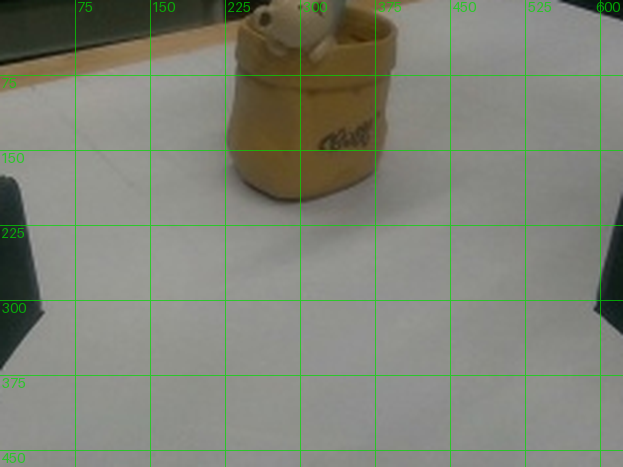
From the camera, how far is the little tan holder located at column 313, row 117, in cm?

26

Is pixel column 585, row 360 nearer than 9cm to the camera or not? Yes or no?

no

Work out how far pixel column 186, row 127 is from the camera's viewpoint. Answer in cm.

35

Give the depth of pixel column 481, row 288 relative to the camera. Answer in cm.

25

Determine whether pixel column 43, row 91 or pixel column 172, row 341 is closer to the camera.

pixel column 172, row 341

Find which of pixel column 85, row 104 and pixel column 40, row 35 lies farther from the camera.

pixel column 40, row 35

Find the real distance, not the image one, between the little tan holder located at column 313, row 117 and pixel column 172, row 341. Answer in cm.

12

